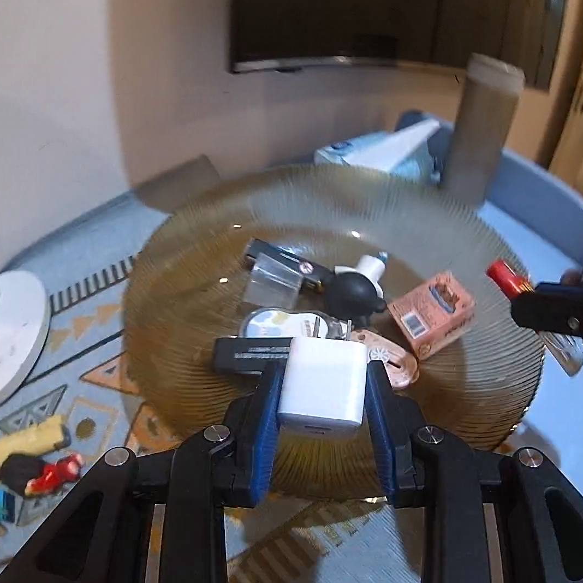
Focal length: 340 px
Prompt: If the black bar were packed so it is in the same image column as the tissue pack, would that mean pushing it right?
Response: yes

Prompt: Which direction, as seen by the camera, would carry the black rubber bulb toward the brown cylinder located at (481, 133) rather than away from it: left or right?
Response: right

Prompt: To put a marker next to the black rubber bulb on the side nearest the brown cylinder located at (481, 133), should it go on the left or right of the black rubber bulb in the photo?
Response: right

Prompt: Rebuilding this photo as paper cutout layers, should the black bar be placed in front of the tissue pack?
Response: yes

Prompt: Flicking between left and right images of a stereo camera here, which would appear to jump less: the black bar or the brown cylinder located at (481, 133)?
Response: the brown cylinder

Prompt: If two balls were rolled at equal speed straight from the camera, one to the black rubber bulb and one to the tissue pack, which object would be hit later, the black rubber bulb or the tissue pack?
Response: the tissue pack

